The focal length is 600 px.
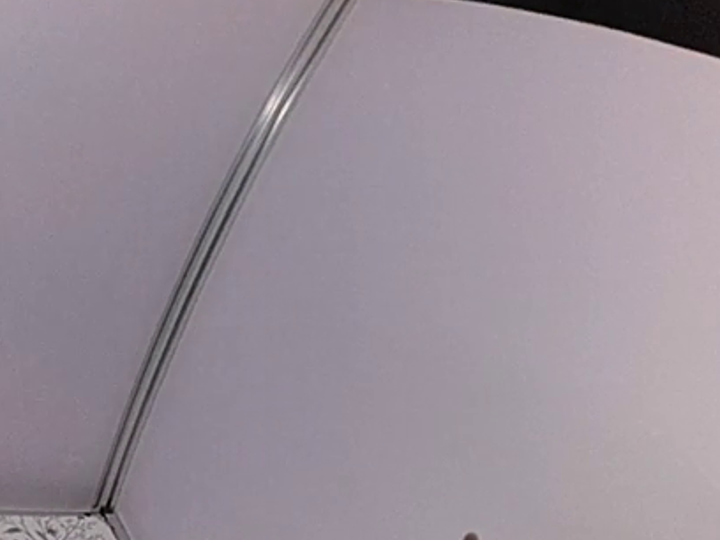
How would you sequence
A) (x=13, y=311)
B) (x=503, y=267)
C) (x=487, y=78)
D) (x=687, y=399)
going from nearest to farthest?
1. (x=687, y=399)
2. (x=503, y=267)
3. (x=487, y=78)
4. (x=13, y=311)

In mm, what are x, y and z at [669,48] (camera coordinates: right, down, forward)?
(296, -225, 511)

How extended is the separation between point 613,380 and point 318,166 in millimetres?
478

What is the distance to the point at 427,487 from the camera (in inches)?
22.39

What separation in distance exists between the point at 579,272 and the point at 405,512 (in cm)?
29.7

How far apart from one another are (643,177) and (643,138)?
4.0 centimetres

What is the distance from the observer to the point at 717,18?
2.745 meters

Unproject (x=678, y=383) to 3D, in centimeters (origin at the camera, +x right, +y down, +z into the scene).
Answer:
(26.0, 9.1, 43.9)

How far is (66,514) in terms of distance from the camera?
86.3 centimetres

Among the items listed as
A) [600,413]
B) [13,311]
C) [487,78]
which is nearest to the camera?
[600,413]

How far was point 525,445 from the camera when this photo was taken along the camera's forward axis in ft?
1.691

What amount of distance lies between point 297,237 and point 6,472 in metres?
0.602

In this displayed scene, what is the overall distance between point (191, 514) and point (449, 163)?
0.600 metres

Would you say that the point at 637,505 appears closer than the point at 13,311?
Yes

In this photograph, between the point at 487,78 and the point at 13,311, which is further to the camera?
the point at 13,311

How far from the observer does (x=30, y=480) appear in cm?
85.2

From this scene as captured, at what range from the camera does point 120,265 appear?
0.832 m

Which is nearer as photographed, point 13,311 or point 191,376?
point 13,311

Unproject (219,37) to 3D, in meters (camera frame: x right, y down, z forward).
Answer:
(-0.198, -0.320, 0.780)

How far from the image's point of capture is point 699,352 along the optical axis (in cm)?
43.4

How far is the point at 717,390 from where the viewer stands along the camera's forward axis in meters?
0.416

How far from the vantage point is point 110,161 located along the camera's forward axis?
76.0 centimetres

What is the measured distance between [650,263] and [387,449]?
32.5 centimetres
